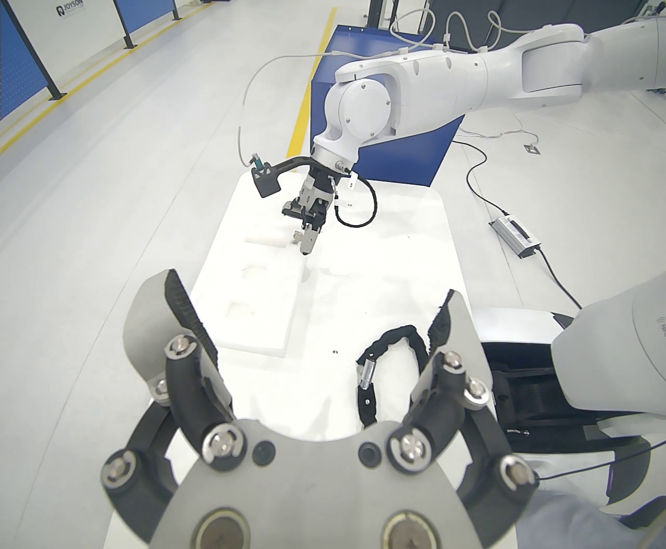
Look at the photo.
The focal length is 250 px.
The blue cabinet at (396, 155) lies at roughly 739 mm from the camera.
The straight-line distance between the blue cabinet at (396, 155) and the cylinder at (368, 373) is 637 mm.
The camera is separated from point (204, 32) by 3304 mm.
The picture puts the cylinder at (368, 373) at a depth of 416 mm.
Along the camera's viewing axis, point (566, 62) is 291 mm out.
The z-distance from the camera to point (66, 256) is 1261 mm.
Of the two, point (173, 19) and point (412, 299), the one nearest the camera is point (412, 299).
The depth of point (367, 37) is 935 mm.
